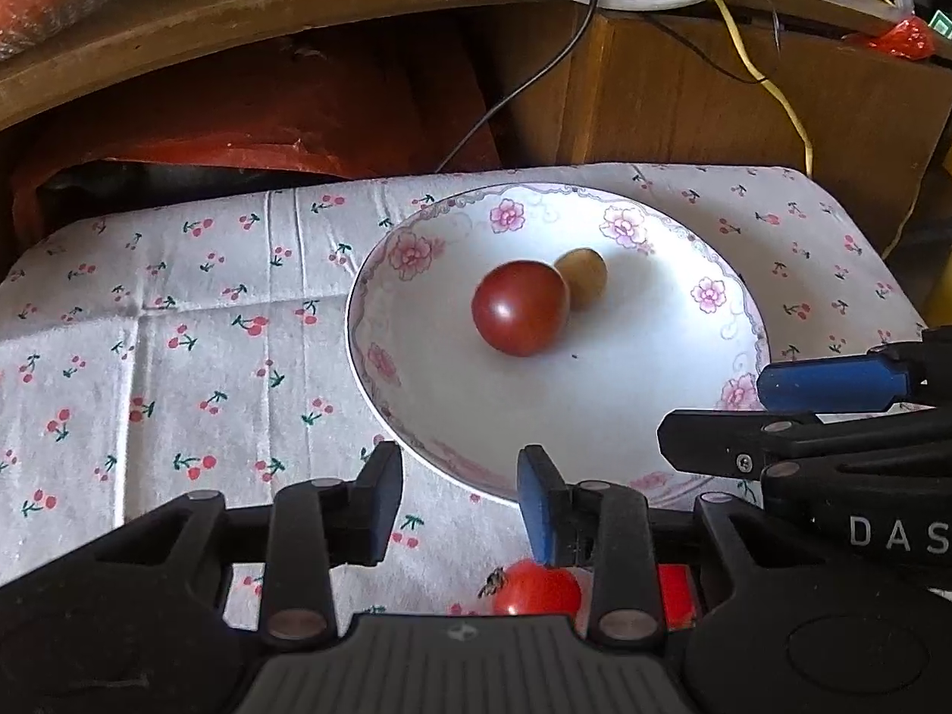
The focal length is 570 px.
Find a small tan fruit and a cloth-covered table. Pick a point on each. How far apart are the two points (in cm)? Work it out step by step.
Small tan fruit: at (583, 279), depth: about 26.3 cm
Cloth-covered table: at (101, 376), depth: about 23.5 cm
Difference across the image: about 23.7 cm
Depth difference = 26.3 - 23.5 = 2.8 cm
Total distance = sqrt(difference across the image^2 + depth difference^2) = sqrt(23.7^2 + 2.8^2) = 23.9 cm
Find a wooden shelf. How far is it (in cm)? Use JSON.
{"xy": [321, 1], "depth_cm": 21.7}
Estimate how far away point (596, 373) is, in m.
0.25
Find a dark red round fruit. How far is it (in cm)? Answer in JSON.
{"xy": [520, 309], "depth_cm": 22.8}
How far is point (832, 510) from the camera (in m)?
0.08
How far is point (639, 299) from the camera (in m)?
0.27
